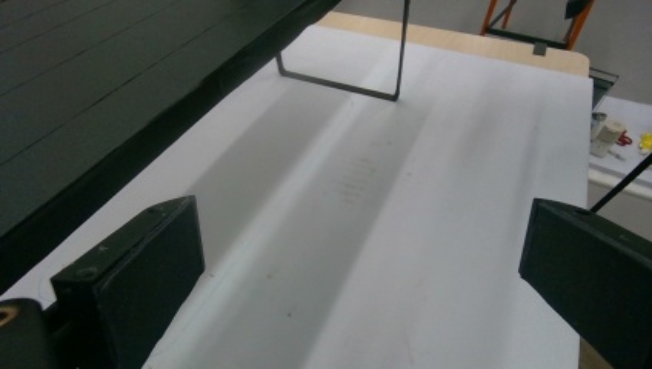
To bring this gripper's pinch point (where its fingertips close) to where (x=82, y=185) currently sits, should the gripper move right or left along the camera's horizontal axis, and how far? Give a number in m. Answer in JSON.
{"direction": "left", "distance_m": 0.077}

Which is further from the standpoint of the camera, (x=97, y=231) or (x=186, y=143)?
(x=186, y=143)

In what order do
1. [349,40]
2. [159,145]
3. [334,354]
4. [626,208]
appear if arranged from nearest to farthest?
[159,145]
[334,354]
[349,40]
[626,208]

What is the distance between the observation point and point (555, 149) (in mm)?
377

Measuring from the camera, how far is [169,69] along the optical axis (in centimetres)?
12.5

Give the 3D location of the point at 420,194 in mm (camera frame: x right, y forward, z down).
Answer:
(97, 343, 10)

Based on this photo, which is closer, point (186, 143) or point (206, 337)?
point (206, 337)

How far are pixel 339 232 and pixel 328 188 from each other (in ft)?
0.187

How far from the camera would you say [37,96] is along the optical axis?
0.119 meters

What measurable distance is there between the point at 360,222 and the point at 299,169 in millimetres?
96

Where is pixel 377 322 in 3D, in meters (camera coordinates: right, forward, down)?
(0.040, 0.261, 0.108)

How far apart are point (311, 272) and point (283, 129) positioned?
0.200 m

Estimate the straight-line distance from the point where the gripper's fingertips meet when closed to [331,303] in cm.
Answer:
18.2

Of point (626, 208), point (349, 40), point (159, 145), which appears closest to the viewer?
point (159, 145)

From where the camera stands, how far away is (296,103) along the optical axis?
45.8cm

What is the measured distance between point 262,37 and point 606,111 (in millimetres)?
1608

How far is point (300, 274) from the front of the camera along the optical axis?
0.290 m

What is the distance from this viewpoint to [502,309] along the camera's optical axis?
26.3 centimetres

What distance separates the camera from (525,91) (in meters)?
0.453

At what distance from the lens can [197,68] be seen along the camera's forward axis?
126mm

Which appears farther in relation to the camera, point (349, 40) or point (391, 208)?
point (349, 40)

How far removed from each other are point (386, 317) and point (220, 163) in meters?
0.247

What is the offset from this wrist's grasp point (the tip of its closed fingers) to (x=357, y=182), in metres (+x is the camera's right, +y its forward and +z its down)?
(0.024, 0.245, -0.010)

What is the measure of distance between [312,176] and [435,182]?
0.132m

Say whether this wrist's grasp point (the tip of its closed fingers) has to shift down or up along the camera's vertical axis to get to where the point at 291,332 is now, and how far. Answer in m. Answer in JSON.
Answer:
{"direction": "down", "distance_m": 0.107}

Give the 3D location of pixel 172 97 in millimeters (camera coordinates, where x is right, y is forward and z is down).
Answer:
(-52, 113, -30)

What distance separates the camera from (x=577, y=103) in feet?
1.407
